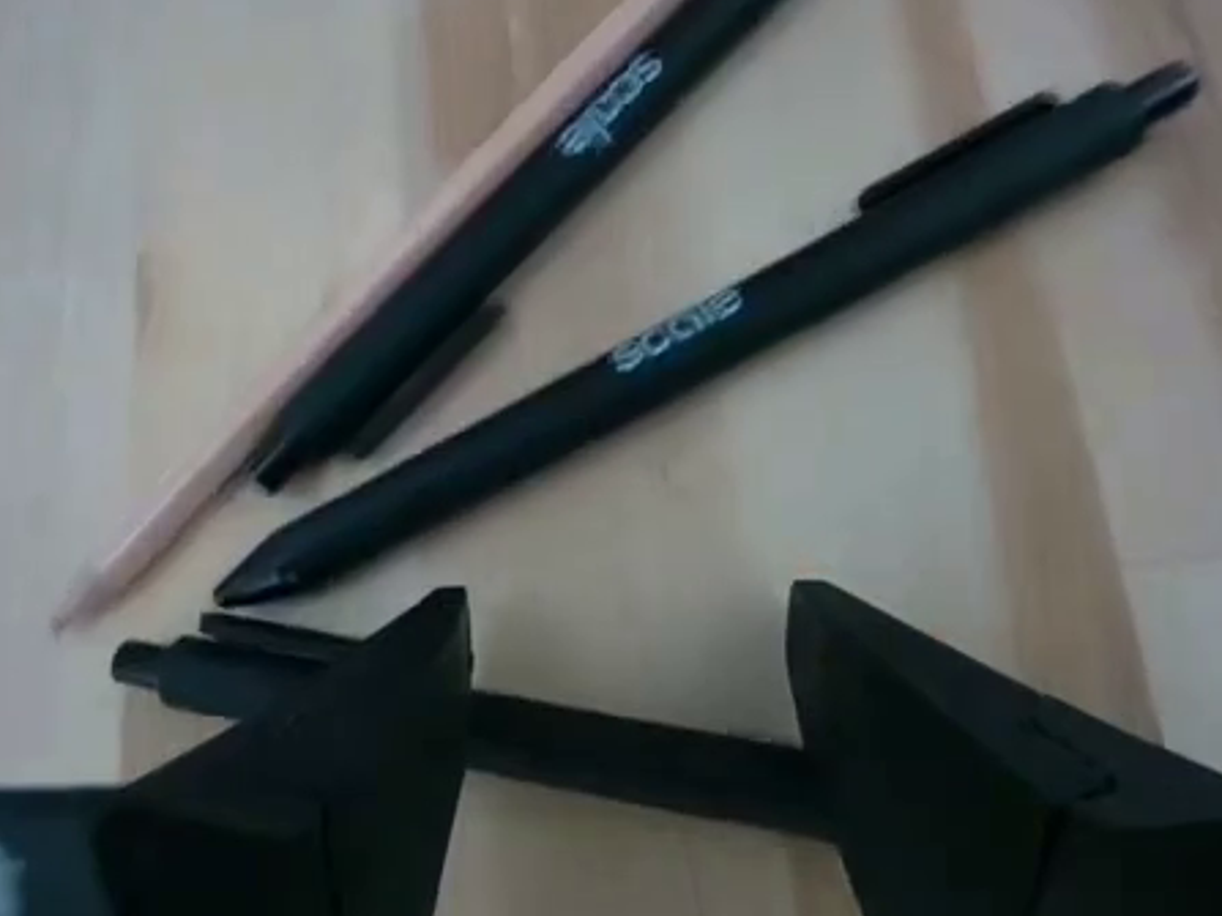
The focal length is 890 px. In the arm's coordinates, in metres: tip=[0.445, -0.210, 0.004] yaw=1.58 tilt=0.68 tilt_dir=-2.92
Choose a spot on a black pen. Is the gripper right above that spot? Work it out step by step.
Black pen: pixel (608, 747)
Going straight down, the gripper lands at: (643, 634)
Gap right in the picture ≈ -0.004 m
Gap up in the picture ≈ -0.014 m
Picture right, in the arm's axes = (cos(yaw), sin(yaw)) = (cos(1.58), sin(1.58)) = (-0.009, 1.000)
Picture up, in the arm's axes = (-sin(yaw), cos(yaw)) = (-1.000, -0.009)
Move = gap right · picture right + gap up · picture up = -0.004 · (-0.009, 1.000) + (-0.014) · (-1.000, -0.009) = (0.014, -0.004) m
Goal = tip + move = (0.445, -0.210) + (0.014, -0.004) = (0.459, -0.214) m
Distance to move = √(0.014² + (-0.004)²) = 0.015 m
Lined up (within 0.02 m)? 0.015 < 0.02, so yes
